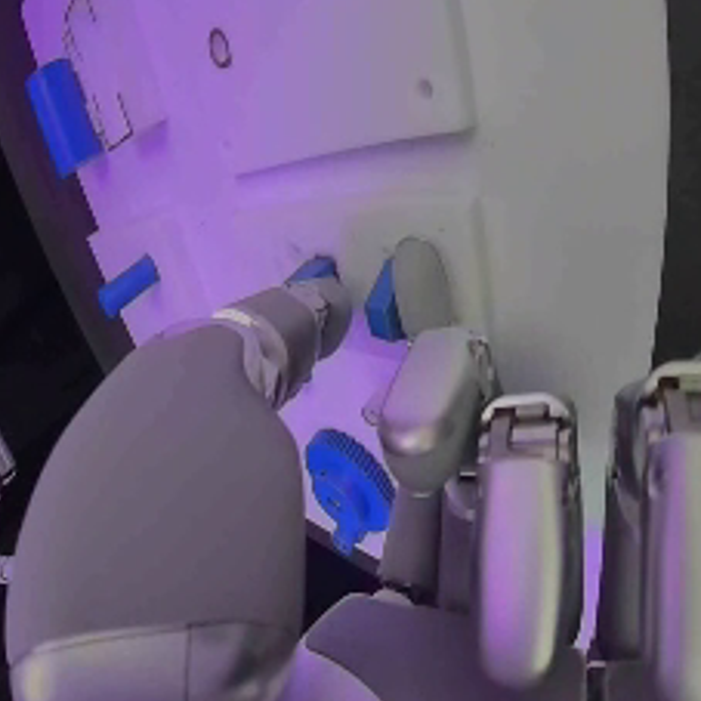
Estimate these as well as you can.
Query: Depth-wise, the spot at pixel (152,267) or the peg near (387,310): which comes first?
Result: peg near (387,310)
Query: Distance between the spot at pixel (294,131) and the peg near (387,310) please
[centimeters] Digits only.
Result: 6.0
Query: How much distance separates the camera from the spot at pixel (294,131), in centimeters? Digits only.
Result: 13.7
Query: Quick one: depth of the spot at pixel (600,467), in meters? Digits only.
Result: 0.133
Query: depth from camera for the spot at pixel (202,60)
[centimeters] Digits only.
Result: 14.8
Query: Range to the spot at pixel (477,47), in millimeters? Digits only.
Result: 95
